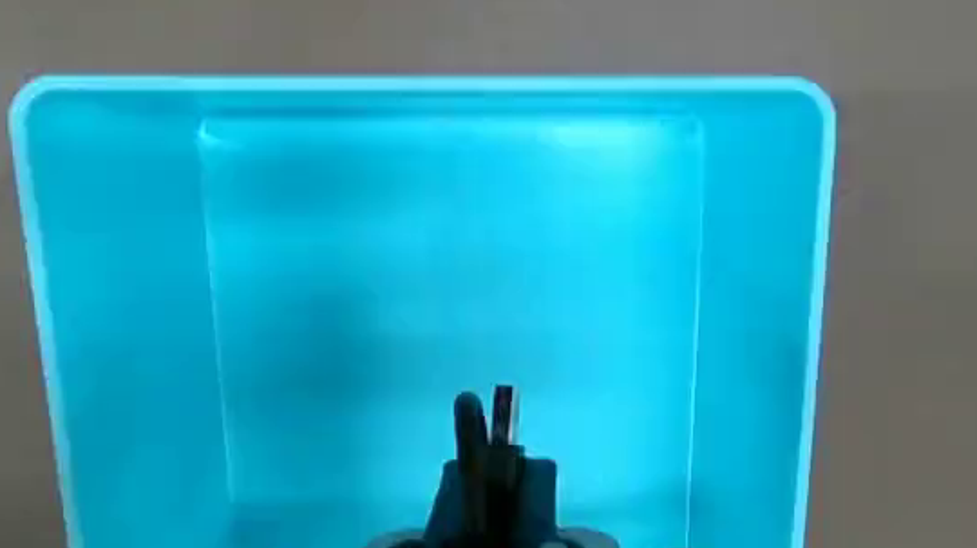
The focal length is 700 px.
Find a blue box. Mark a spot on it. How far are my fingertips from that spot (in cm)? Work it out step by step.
Where the fingertips would meet: at (504, 490), depth ~ 15.6 cm
Blue box: at (281, 264), depth ~ 30.6 cm
Forward = object depth - fingertip depth = 30.6 - 15.6 = 15.0 cm
Right of the fingertips ~ -10.6 cm
Down from the fingertips ~ -4.6 cm
Distance = sqrt(forward**2 + right**2 + down**2) = sqrt(15.0**2 + (-10.6)**2 + (-4.6)**2) = 18.9 cm
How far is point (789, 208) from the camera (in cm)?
23.4
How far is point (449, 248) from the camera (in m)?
0.309
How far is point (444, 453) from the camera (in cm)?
32.5
